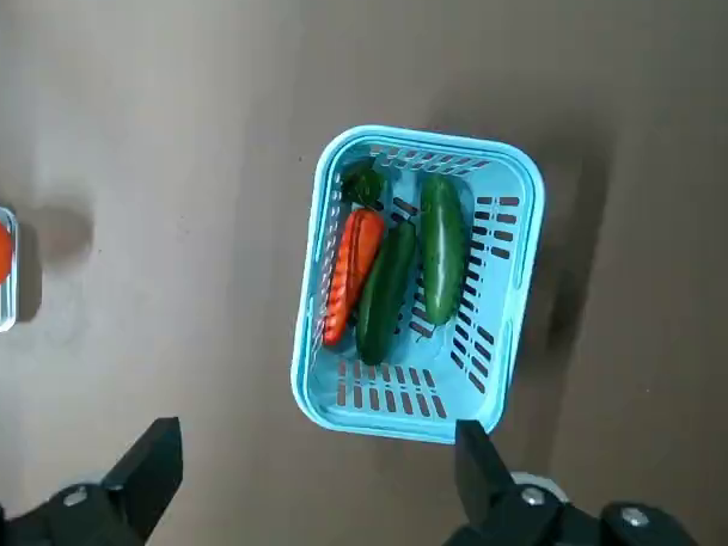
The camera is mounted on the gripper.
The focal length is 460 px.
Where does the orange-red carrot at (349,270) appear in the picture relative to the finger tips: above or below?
In the picture, the orange-red carrot at (349,270) is above the finger tips.
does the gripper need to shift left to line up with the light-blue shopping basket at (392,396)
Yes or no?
no
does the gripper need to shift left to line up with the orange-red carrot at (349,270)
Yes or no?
no
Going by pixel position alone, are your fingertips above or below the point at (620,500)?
The fingertips appear above the point at (620,500) in the image.
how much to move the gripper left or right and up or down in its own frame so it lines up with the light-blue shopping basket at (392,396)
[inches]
It's 2.2 in to the right and 4.9 in down in the gripper's frame.
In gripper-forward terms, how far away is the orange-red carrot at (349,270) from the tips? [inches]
Looks like 14.5 in.
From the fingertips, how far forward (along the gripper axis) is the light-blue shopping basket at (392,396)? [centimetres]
About 31.8 cm.
